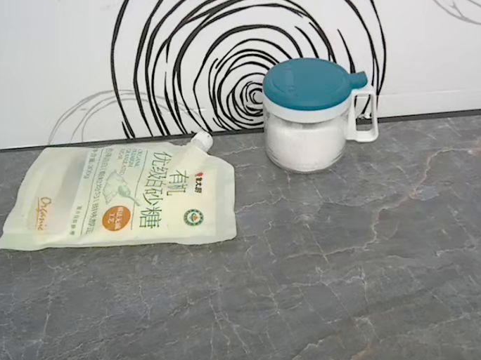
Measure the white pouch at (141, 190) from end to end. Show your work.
Real size ~ 20.4 cm
Opposite edges: (18, 195), (234, 187)
Size in pixels = sqrt((234 - 18)**2 + (195 - 187)**2) = 216 px
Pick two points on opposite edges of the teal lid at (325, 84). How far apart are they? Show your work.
Real size ~ 9.6 cm
Opposite edges: (264, 84), (366, 84)
Size in pixels = 366 - 264 = 102 px
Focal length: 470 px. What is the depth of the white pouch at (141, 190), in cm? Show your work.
Distance = focal length * real size / size in pixels = 470 * 20.4 / 216 = 44.4 cm
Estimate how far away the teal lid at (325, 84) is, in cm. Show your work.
Distance = focal length * real size / size in pixels = 470 * 9.6 / 102 = 44.2 cm
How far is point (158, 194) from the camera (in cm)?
43.7
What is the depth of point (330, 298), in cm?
35.9
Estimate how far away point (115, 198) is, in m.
0.437
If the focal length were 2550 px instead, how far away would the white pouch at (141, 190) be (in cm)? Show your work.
Distance = focal length * real size / size in pixels = 2550 * 20.4 / 216 = 240.8 cm
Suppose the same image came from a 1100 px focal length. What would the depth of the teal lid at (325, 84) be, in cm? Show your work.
Distance = focal length * real size / size in pixels = 1100 * 9.6 / 102 = 103.5 cm
